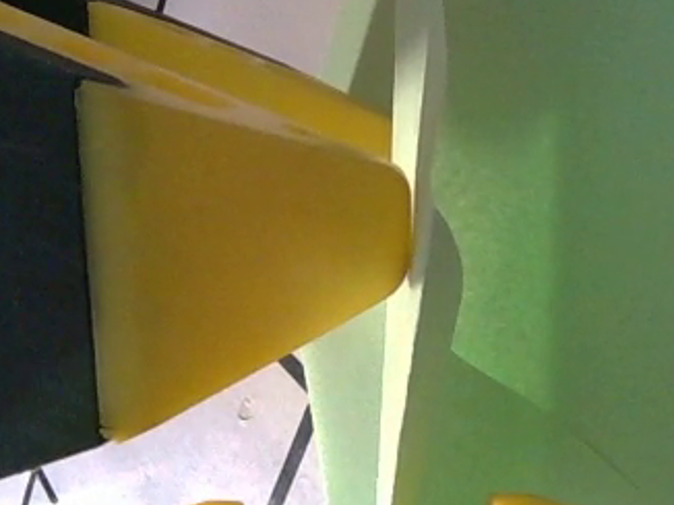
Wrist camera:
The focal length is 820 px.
Q: How far is the paper at (654, 46) from the point at (123, 501)?
A: 174mm
Q: What distance is the paper at (654, 46) from the camera at?
A: 109mm
Q: How far is the point at (385, 205) from where the picture was taken?
A: 95mm
Q: Estimate the distance between the camera and the point at (497, 458).
A: 127mm
Q: Tell me: the point at (123, 501) or the point at (87, 328), which is nearer the camera?
A: the point at (87, 328)
Q: From this vantage point, how far off is the point at (408, 108)?
A: 131mm
Q: What's the distance from my viewpoint to the point at (315, 50)?
A: 161mm
Q: is the point at (617, 23) further away than 70mm from cam
Reply YES or NO.
A: YES
